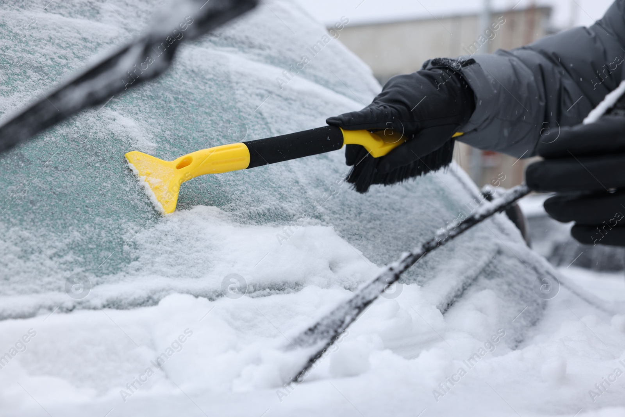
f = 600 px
Q1. Distance from camera: which is greater, the black bristle brush head or the black rubber handle?
A1. The black bristle brush head.

Q2. Which has the larger depth value, the black glove at column 412, row 115 or the yellow plastic scraper blade at column 184, row 170?
A2. The black glove.

Q3. How far away does the snow brush ice scraper at column 245, row 158 sit from the point where this was shot?
A3. 83.2 centimetres.

